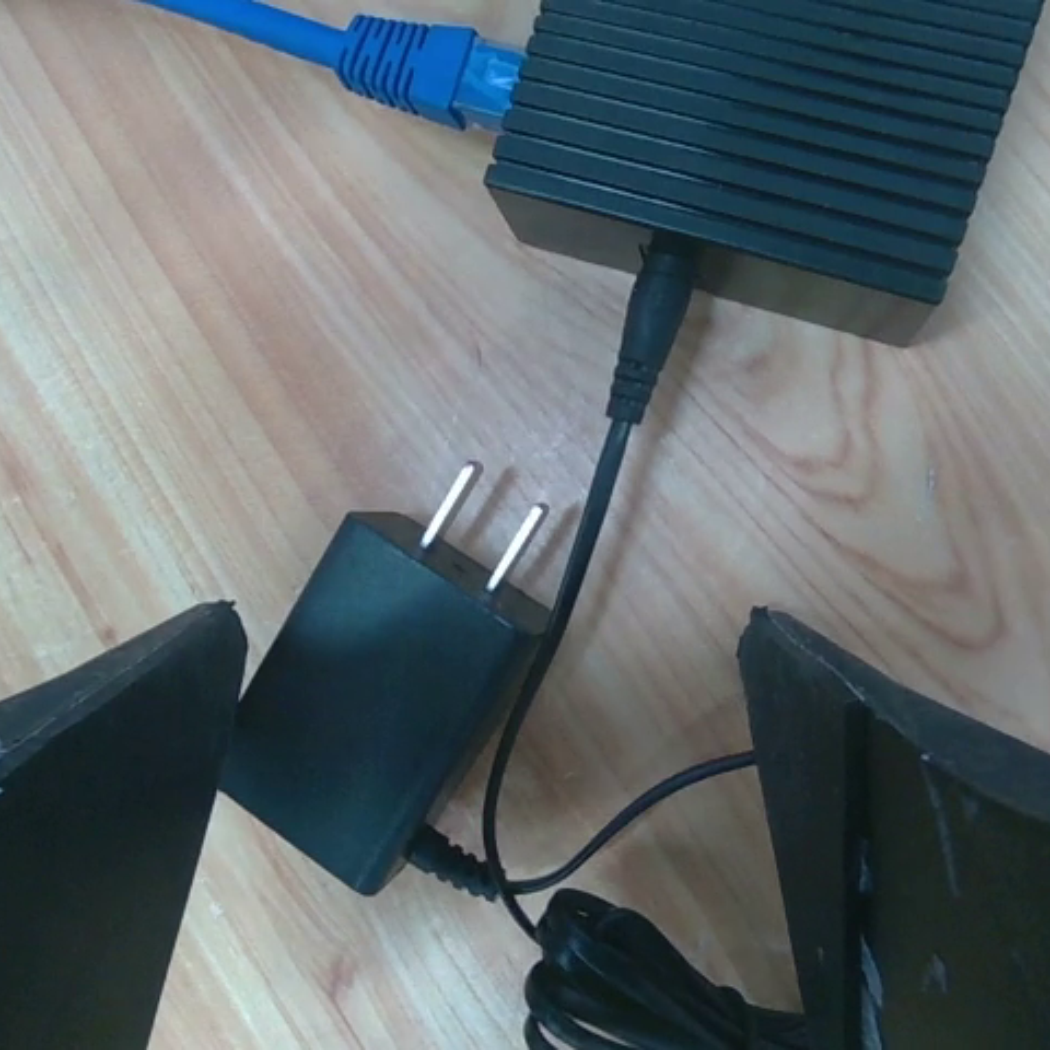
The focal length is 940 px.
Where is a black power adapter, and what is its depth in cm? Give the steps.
Position in the image: (392, 668)
Edges: (294, 609), (497, 721)
Apparent size = √((497 − 294)² + (721 − 609)²) = 232 px
Actual size ≈ 3.5 cm
Distance = focal length × actual size ÷ apparent size = 940 × 3.5 ÷ 232 = 14.2 cm
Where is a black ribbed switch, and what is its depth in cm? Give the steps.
Position in the image: (773, 130)
Edges: (527, 52), (983, 176)
Apparent size = √((983 − 527)² + (176 − 52)²) = 473 px
Actual size ≈ 6.4 cm
Distance = focal length × actual size ÷ apparent size = 940 × 6.4 ÷ 473 = 12.7 cm
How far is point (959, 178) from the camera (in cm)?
12.1
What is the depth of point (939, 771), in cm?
8.3
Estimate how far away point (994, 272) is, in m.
0.145
